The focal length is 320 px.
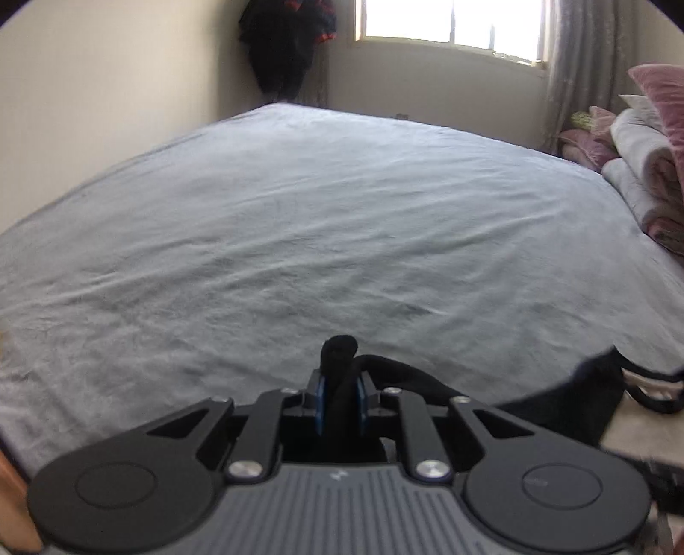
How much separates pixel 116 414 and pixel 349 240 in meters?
0.305

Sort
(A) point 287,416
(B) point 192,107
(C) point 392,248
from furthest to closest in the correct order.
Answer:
(B) point 192,107 → (C) point 392,248 → (A) point 287,416

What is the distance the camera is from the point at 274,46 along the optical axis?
1.488 metres

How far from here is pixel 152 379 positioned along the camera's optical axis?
219mm

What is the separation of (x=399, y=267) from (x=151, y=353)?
0.851 ft

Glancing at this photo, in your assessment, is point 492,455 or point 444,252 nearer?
point 492,455

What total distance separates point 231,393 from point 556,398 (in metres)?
0.249

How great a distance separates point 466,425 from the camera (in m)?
0.076

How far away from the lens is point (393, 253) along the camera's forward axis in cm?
35.7

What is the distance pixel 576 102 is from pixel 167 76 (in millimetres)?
2369

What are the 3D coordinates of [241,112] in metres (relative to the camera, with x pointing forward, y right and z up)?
(1.822, -0.663, 1.285)

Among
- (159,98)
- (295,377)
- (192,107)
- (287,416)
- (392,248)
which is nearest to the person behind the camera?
(287,416)

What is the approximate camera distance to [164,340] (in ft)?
0.822

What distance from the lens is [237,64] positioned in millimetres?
1598

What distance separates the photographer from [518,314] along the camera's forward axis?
0.287m

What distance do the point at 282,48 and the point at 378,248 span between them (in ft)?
6.348

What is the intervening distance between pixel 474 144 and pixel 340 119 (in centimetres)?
50.4

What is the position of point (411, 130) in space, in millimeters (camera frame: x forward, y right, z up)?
(971, 249, 592)

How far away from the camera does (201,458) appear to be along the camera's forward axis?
6.5 centimetres

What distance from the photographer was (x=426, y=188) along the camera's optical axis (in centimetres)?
52.8

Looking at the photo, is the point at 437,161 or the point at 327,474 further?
the point at 437,161

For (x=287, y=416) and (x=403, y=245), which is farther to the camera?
(x=403, y=245)

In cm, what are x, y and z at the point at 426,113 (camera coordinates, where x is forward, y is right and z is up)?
(185.9, 59.9, 128.9)
